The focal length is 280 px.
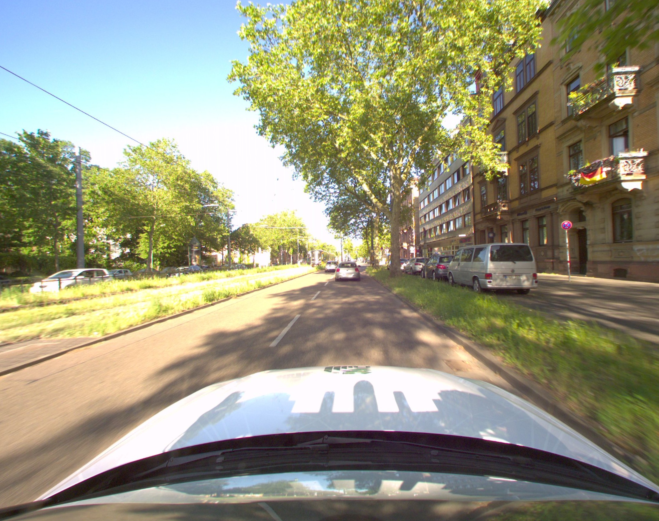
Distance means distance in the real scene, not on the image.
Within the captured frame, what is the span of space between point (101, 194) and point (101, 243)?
76.3ft

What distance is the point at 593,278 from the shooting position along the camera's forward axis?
529 inches

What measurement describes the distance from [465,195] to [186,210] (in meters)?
37.1

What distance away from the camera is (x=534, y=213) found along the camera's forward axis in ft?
62.7

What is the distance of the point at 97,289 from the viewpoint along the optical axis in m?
14.0

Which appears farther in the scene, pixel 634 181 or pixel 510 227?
pixel 510 227

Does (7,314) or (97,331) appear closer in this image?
(97,331)

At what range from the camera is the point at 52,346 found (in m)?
5.34

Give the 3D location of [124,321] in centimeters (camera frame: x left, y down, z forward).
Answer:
(471, 139, 677)

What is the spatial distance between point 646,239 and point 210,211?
45.1m

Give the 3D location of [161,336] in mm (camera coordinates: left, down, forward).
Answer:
(3507, 1565, 6129)

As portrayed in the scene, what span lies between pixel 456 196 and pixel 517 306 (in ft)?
102

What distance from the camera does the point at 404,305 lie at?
9157mm

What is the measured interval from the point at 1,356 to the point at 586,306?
12186mm

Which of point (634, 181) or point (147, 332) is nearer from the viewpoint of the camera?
point (147, 332)

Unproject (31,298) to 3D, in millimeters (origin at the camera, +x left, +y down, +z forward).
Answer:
(11337, 1422, 11405)

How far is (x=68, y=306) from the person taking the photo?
10889 millimetres

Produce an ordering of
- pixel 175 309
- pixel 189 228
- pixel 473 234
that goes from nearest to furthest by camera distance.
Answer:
1. pixel 175 309
2. pixel 473 234
3. pixel 189 228

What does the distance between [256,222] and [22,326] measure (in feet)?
217

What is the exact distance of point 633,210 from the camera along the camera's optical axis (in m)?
12.1

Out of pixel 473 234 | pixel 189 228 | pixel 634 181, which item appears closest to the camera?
pixel 634 181

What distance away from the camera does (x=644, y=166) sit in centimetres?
1157

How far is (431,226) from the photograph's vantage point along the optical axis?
146 feet
